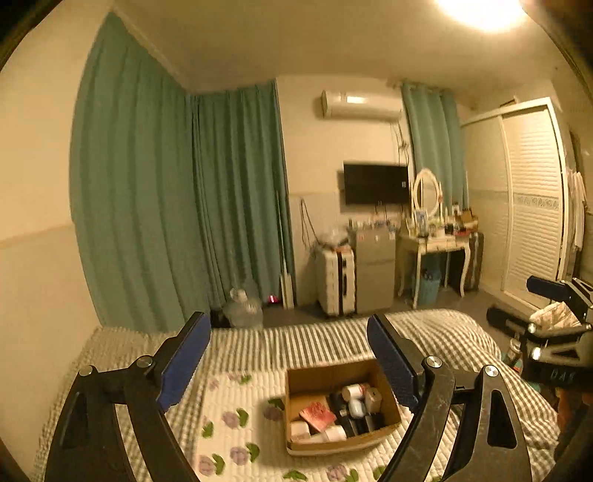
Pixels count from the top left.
Prompt: Could you work out the distance between the brown cardboard box at (386, 432) and the suitcase at (335, 280)? Report lengths in metres. Leave out the unit.
Response: 1.68

Prompt: Could you work out the distance between the red rose-patterned case at (318, 415) and the point at (402, 314)? Report lengths in metres. Leave out the unit.
Response: 0.52

Prompt: Could you work out the distance between the red cap at (364, 387) and the dressing table at (437, 245)? Report lengths in metres. Leave out the unit.
Response: 1.93

Prompt: Could you work out the distance between the small fridge at (374, 271) and the point at (451, 379)? Report lengths in metres. Leave out the unit.
Response: 2.06

Prompt: Could you work out the distance between the point at (144, 205) and the point at (402, 132)? Report lengths in metres. Leave out the unit.
Response: 2.58

Prompt: Could you work out the distance between the point at (257, 76) and the point at (115, 357)? Report lengths in metres. Leave out the unit.
Response: 2.60

